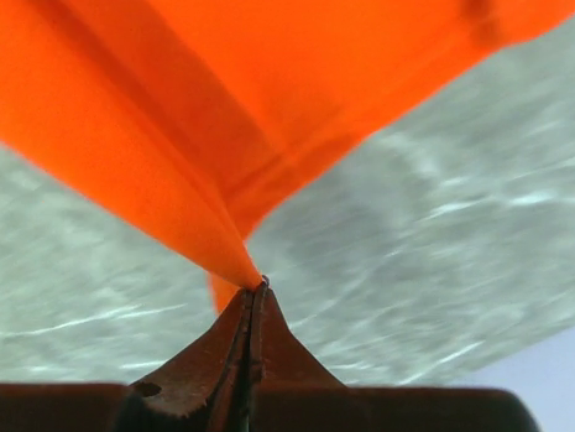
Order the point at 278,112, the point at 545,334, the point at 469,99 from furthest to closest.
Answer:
the point at 545,334, the point at 469,99, the point at 278,112

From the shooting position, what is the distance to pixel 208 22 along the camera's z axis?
140 millimetres

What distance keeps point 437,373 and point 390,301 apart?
10.9cm

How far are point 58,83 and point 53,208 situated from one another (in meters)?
0.05

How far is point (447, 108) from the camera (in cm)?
18.9

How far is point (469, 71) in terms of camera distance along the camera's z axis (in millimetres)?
181

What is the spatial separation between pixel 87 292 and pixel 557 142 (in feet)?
0.71

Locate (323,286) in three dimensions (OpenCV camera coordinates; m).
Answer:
(0.018, 0.036, 0.245)

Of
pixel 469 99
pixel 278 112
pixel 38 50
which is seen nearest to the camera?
pixel 38 50

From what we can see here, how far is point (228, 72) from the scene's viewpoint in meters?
0.15

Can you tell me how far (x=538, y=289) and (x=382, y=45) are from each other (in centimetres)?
20.7

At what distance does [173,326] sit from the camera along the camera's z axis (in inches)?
9.37

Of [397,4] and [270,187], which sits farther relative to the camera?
[270,187]

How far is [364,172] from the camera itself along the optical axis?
0.658ft

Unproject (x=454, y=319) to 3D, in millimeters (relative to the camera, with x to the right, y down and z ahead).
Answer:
(102, 63, 296)

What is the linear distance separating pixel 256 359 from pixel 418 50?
4.70 inches

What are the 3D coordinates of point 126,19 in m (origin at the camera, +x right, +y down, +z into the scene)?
(-0.044, -0.054, 0.134)

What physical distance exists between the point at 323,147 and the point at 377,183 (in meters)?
0.04

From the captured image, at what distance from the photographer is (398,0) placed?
5.94 inches

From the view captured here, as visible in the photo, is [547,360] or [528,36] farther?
[547,360]

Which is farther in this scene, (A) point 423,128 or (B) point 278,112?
(A) point 423,128

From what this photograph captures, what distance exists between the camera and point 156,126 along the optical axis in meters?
0.16

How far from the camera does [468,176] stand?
0.22m
